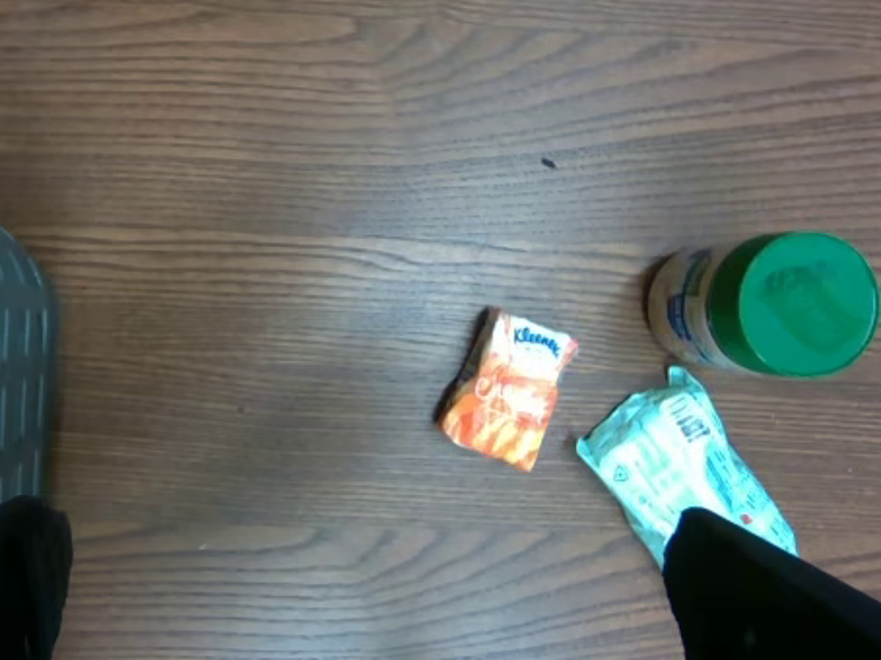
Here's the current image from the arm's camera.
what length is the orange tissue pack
Looks like 72 mm.

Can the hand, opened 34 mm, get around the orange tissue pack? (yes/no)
no

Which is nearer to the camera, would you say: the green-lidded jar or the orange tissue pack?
The green-lidded jar, by the look of it.

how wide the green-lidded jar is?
About 62 mm.

